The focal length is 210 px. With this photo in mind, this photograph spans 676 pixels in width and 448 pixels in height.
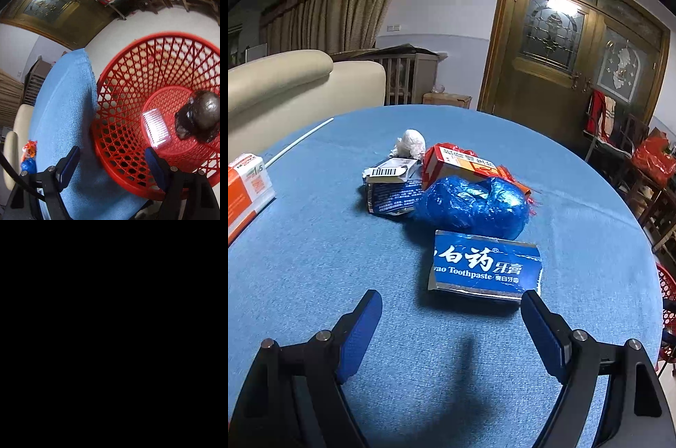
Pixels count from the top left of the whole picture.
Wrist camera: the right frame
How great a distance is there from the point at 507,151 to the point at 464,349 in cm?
38.2

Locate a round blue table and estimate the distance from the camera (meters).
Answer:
(312,293), 0.152 meters

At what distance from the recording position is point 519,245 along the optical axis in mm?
163

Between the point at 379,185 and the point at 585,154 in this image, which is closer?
the point at 379,185

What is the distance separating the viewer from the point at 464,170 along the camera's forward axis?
0.214 m

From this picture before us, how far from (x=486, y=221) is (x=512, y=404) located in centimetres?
15.4

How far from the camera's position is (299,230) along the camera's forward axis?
0.655ft

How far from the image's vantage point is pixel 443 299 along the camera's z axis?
171 mm

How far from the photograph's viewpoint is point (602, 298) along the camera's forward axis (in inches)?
7.17

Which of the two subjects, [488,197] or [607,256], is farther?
[607,256]

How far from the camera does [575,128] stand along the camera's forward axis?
6.996 ft

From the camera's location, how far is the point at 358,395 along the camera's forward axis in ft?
0.335

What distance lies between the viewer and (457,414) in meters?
0.102

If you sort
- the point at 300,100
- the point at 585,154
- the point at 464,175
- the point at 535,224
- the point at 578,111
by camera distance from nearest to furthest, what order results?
the point at 464,175 → the point at 535,224 → the point at 300,100 → the point at 578,111 → the point at 585,154

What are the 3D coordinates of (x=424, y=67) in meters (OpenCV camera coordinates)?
(-0.265, -1.579, 1.683)

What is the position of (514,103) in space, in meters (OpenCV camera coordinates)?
(0.756, -1.456, 2.176)

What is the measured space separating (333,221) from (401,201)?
0.275ft

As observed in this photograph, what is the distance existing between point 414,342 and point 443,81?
2.690m

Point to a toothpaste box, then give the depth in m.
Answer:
(484, 265), 0.150 m
